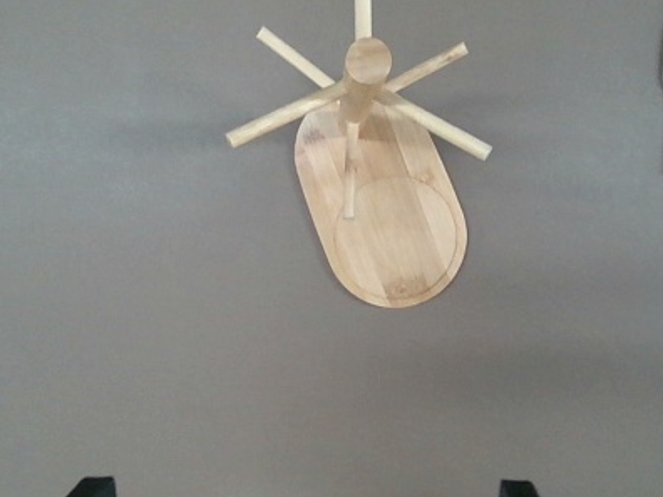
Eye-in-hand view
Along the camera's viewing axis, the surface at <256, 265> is 64.0 centimeters out.
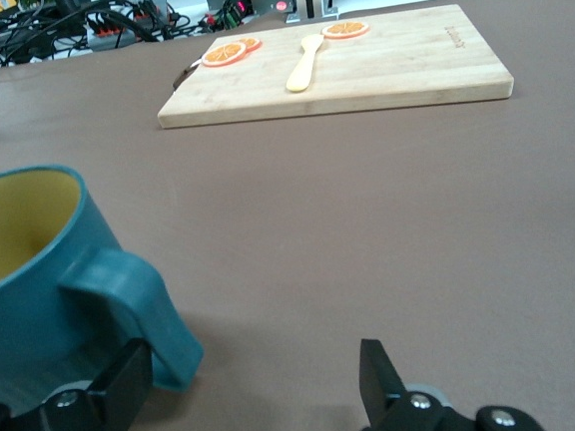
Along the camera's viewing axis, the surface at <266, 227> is 26.0 centimeters out.
